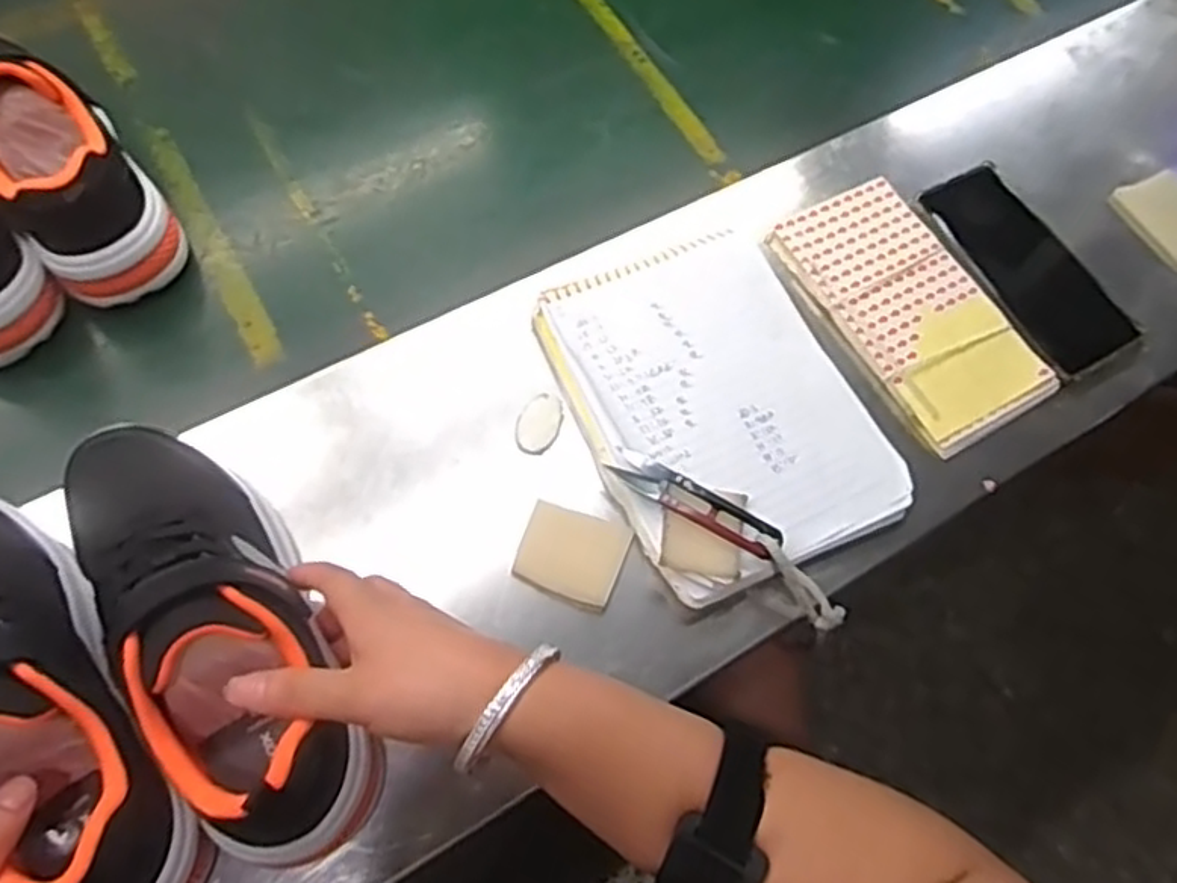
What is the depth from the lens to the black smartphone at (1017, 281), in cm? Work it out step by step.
Edge pixels: (946, 181), (1104, 360)
Actual size across the line of sight ≈ 16.2 cm
Size in the image = √((1104 − 946)² + (360 − 181)²) = 239 px
Focal length ≈ 900 px
Distance from the camera = focal length × actual size ÷ size in the image = 900 × 16.2 ÷ 239 = 61.0 cm
